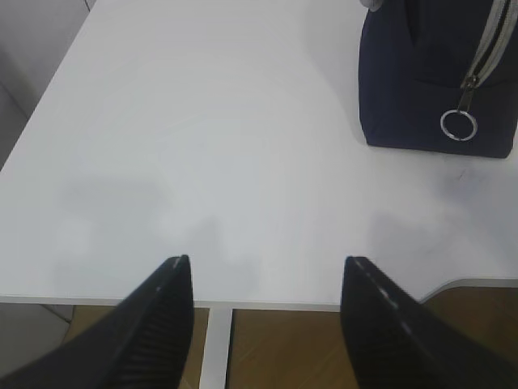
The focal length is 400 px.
On which side of the bag near (438, 73) do the gripper's jaws appear in the photo, left or right?
=> left
Toward which side edge of the image should the zipper near (498, 28) be moved to line up with the gripper?
=> left
Is advancing the gripper 50 centimetres too little to take its fingertips up to the bag near (438, 73)? Reply YES or NO.
=> NO
